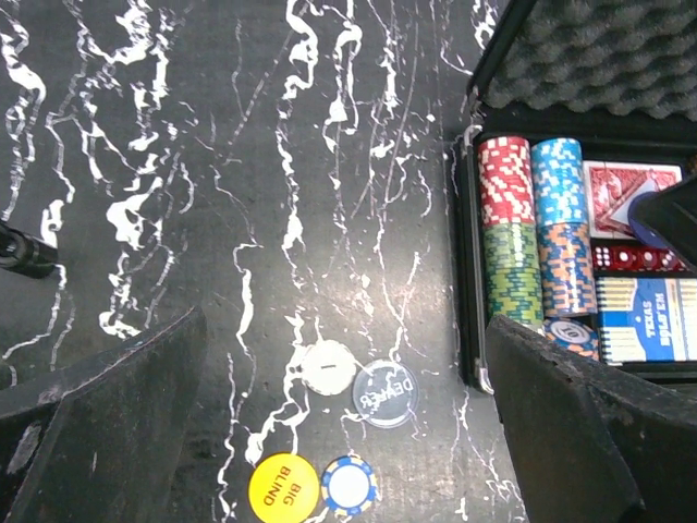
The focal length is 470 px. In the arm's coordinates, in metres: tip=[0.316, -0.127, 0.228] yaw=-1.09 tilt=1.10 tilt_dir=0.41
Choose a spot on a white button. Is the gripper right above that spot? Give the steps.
White button: at (328, 366)
Going straight down, the gripper lands at: (305, 349)
Error right in the image ≈ 0.016 m
Error up in the image ≈ -0.012 m
Image right, in the arm's axes = (cos(yaw), sin(yaw)) = (cos(-1.09), sin(-1.09)) = (0.462, -0.887)
Image up, in the arm's axes = (-sin(yaw), cos(yaw)) = (0.887, 0.462)
Move = error right * image right + error up * image up = 0.016 * (0.462, -0.887) + (-0.012) * (0.887, 0.462) = (-0.003, -0.020) m
New position = tip + move = (0.316, -0.127) + (-0.003, -0.020) = (0.313, -0.147) m
Length of the move = sqrt((-0.003)^2 + (-0.020)^2) = 0.02022 m
Lined up (within 0.02 m)? 0.02022 >= 0.02, so no
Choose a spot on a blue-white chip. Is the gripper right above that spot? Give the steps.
Blue-white chip: at (350, 485)
Going straight down, the gripper lands at: (305, 349)
Error right in the image ≈ 0.035 m
Error up in the image ≈ -0.096 m
Image right, in the arm's axes = (cos(yaw), sin(yaw)) = (cos(-1.09), sin(-1.09)) = (0.462, -0.887)
Image up, in the arm's axes = (-sin(yaw), cos(yaw)) = (0.887, 0.462)
Move = error right * image right + error up * image up = 0.035 * (0.462, -0.887) + (-0.096) * (0.887, 0.462) = (-0.069, -0.075) m
New position = tip + move = (0.316, -0.127) + (-0.069, -0.075) = (0.247, -0.202) m
Length of the move = sqrt((-0.069)^2 + (-0.075)^2) = 0.102 m
Lined up (within 0.02 m)? 0.102 >= 0.02, so no
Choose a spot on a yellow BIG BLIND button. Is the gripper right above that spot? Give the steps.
Yellow BIG BLIND button: at (283, 486)
Going straight down, the gripper lands at: (305, 349)
Error right in the image ≈ -0.013 m
Error up in the image ≈ -0.096 m
Image right, in the arm's axes = (cos(yaw), sin(yaw)) = (cos(-1.09), sin(-1.09)) = (0.462, -0.887)
Image up, in the arm's axes = (-sin(yaw), cos(yaw)) = (0.887, 0.462)
Move = error right * image right + error up * image up = -0.013 * (0.462, -0.887) + (-0.096) * (0.887, 0.462) = (-0.091, -0.033) m
New position = tip + move = (0.316, -0.127) + (-0.091, -0.033) = (0.225, -0.160) m
Length of the move = sqrt((-0.091)^2 + (-0.033)^2) = 0.097 m
Lined up (within 0.02 m)? 0.097 >= 0.02, so no
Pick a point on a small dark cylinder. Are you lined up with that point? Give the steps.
Small dark cylinder: at (3, 242)
Going straight down, the gripper lands at: (305, 349)
Error right in the image ≈ -0.194 m
Error up in the image ≈ 0.061 m
Image right, in the arm's axes = (cos(yaw), sin(yaw)) = (cos(-1.09), sin(-1.09)) = (0.462, -0.887)
Image up, in the arm's axes = (-sin(yaw), cos(yaw)) = (0.887, 0.462)
Move = error right * image right + error up * image up = -0.194 * (0.462, -0.887) + 0.061 * (0.887, 0.462) = (-0.036, 0.200) m
New position = tip + move = (0.316, -0.127) + (-0.036, 0.200) = (0.280, 0.073) m
Length of the move = sqrt((-0.036)^2 + 0.200^2) = 0.203 m
Lined up (within 0.02 m)? 0.203 >= 0.02, so no
